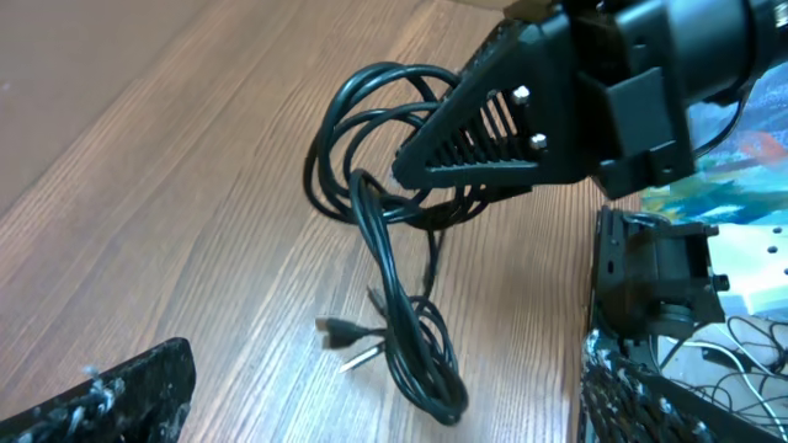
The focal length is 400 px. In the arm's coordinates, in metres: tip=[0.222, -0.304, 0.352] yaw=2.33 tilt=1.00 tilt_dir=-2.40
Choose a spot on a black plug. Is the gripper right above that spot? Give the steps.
Black plug: pixel (335, 331)
Going straight down, the gripper lands at: (384, 438)
Gap right in the image ≈ -0.057 m
Gap up in the image ≈ 0.107 m
Image right, in the arm's axes = (cos(yaw), sin(yaw)) = (cos(2.33), sin(2.33)) = (-0.688, 0.725)
Image up, in the arm's axes = (-sin(yaw), cos(yaw)) = (-0.725, -0.688)
Move = gap right · image right + gap up · image up = -0.057 · (-0.688, 0.725) + 0.107 · (-0.725, -0.688) = (-0.038, -0.115) m
New position = tip + move = (0.222, -0.304) + (-0.038, -0.115) = (0.184, -0.419) m
Distance to move = √((-0.038)² + (-0.115)²) = 0.121 m
Lined up (within 0.02 m)? 0.121 ≥ 0.02, so no
